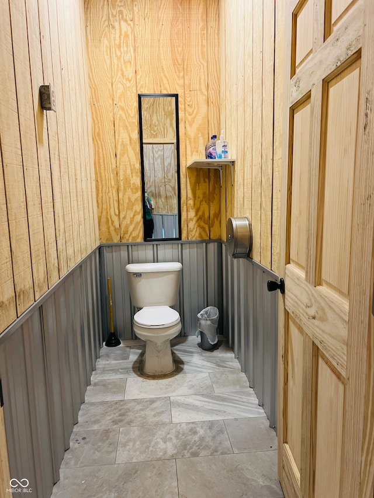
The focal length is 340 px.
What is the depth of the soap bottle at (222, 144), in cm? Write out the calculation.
Opposite edges: (221, 130), (222, 159)
Real span ≈ 22.7 cm
Apparent span = √((222 − 221)² + (159 − 130)²) = 29 px
Depth = focal length × real span / apparent span = 340 × 22.7 / 29 = 266.1 cm
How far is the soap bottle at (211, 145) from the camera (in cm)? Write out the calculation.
Opposite edges: (212, 135), (211, 159)
Real span ≈ 20.0 cm
Apparent span = √((212 − 211)² + (159 − 135)²) = 24 px
Depth = focal length × real span / apparent span = 340 × 20.0 / 24 = 283.3 cm
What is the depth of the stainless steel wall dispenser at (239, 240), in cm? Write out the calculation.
Opposite edges: (239, 217), (239, 258)
Real span ≈ 26.9 cm
Apparent span = 258 − 217 = 41 px
Depth = focal length × real span / apparent span = 340 × 26.9 / 41 = 223.1 cm
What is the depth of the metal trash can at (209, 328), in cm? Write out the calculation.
Opposite edges: (208, 306), (206, 350)
Real span ≈ 38.2 cm
Apparent span = √((208 − 206)² + (350 − 306)²) = 44 px
Depth = focal length × real span / apparent span = 340 × 38.2 / 44 = 295.2 cm
